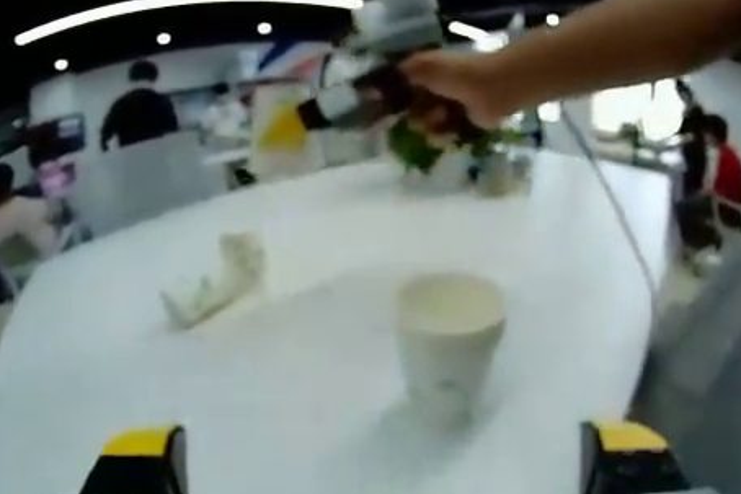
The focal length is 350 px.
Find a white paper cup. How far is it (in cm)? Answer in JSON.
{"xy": [448, 312], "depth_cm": 20.5}
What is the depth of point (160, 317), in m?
0.399
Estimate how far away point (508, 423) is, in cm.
23.0
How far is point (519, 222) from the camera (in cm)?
63.0
